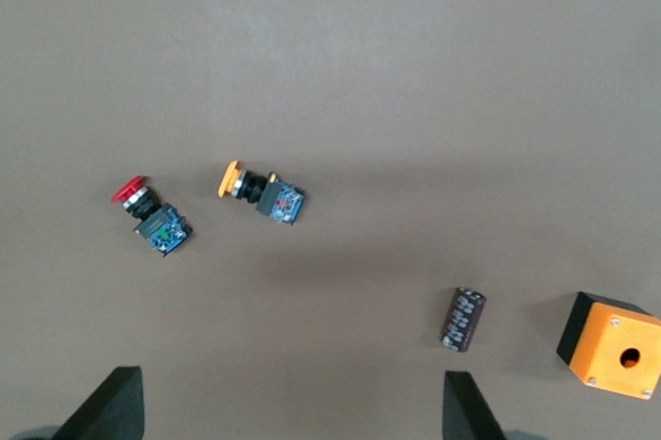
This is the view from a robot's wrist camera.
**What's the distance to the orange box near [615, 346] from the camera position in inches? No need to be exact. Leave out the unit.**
19

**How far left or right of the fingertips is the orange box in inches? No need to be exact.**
right 11

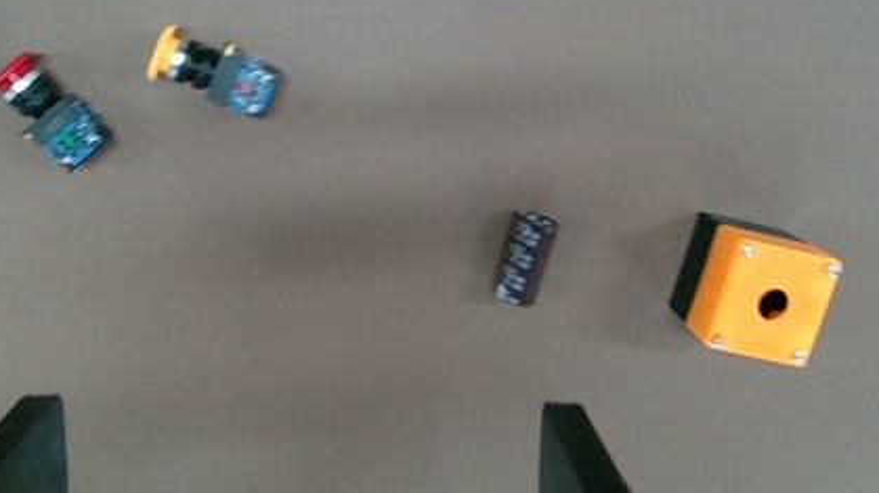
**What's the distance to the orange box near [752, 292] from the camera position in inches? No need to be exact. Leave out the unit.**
21

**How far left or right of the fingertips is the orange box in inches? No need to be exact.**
right 10

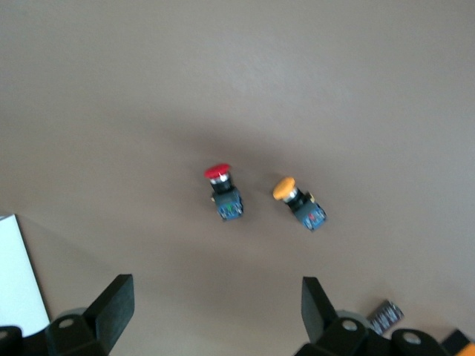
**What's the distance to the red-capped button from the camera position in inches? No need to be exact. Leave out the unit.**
16

